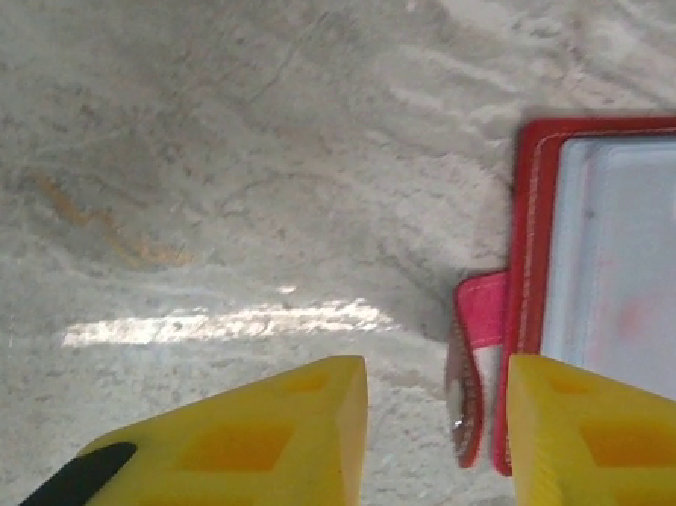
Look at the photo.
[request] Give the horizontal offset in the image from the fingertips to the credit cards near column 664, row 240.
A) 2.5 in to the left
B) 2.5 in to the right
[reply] B
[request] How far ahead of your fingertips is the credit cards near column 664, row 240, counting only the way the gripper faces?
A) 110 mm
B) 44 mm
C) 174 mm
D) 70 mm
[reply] D
